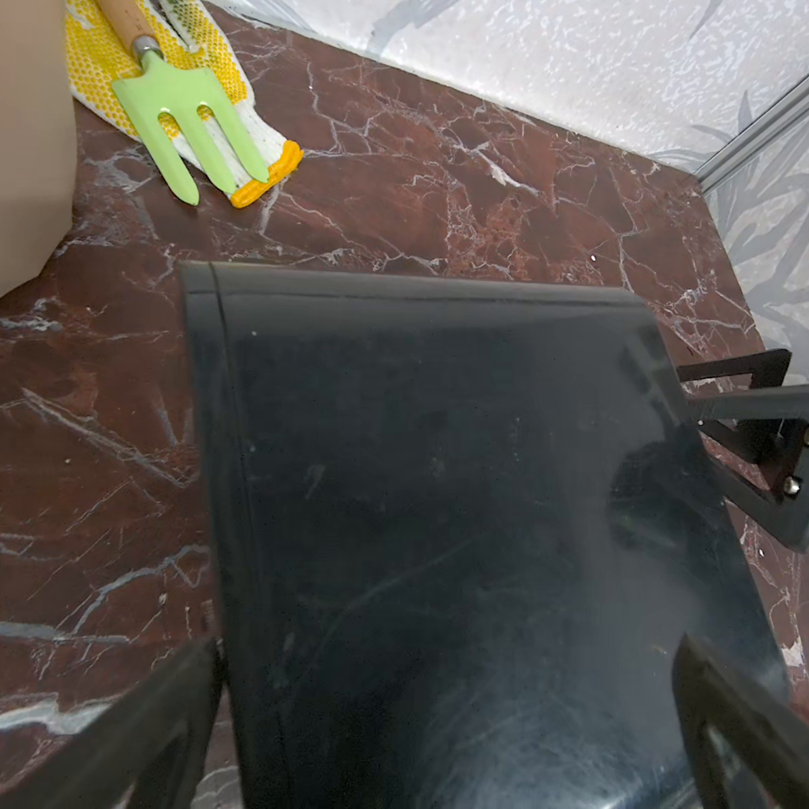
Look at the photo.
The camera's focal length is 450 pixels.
Question: To hide the yellow-dotted glove, which half of the photo should you cover, the left or right?
Answer: left

Question: Which direction in the picture, left or right, would the yellow-dotted glove travel if it were pushed directly toward the gripper?
Answer: right

